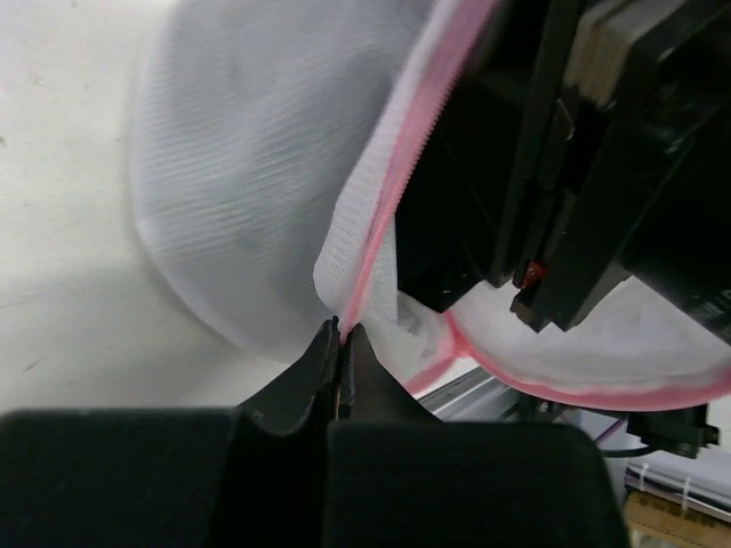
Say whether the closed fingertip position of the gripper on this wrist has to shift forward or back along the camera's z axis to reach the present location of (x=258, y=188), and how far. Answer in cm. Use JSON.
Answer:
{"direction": "forward", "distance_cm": 4.0}

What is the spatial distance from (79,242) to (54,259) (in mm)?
10

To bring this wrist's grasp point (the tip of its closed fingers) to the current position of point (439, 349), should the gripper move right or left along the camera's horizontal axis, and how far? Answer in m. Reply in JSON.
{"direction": "right", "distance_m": 0.040}

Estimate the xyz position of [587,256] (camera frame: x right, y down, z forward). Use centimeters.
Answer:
(5.3, -0.5, 10.5)

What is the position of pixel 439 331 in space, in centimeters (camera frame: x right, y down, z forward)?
(3.4, 2.5, 20.2)

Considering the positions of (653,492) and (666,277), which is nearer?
(666,277)

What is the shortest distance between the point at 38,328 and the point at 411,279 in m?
0.14

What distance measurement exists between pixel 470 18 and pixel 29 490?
0.392ft

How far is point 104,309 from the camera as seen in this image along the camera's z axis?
0.17 meters

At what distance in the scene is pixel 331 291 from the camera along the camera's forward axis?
13.6 cm

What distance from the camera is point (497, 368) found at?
0.637 ft

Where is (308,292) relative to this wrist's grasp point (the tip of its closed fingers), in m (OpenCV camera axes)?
(-0.020, -0.010, 0.064)

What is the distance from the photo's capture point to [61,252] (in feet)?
0.52

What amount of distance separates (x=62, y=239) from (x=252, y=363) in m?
0.10

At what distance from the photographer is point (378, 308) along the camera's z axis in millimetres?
146

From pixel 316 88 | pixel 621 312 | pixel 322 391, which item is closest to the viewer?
pixel 322 391

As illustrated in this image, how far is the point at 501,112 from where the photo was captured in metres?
0.11

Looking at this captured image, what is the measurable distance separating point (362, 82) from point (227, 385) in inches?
5.83

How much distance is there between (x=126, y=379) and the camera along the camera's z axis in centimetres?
17.7

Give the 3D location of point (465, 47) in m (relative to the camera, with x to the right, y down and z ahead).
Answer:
(0.025, -0.057, 0.110)

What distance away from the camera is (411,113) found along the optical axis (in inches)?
4.54

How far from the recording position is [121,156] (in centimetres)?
16.9

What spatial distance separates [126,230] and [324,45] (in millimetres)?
110

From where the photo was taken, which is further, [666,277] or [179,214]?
[179,214]

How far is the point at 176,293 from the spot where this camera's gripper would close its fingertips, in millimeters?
83

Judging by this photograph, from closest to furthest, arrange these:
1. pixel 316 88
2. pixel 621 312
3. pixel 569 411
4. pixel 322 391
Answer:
pixel 322 391
pixel 621 312
pixel 316 88
pixel 569 411

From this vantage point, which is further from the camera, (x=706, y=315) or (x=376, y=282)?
(x=376, y=282)
